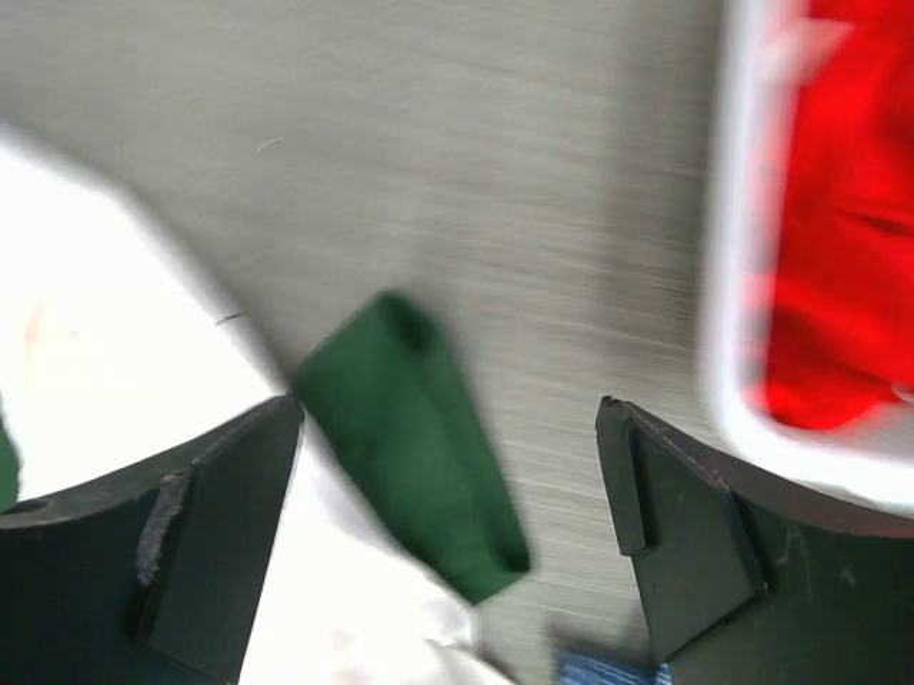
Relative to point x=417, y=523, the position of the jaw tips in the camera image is higher.
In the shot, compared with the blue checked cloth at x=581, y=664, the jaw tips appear higher.
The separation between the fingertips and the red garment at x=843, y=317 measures 17.1 cm.
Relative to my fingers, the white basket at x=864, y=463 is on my right.
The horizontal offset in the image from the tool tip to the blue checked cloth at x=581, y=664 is 6.5 cm right.
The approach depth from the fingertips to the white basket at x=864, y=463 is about 1.6 cm.
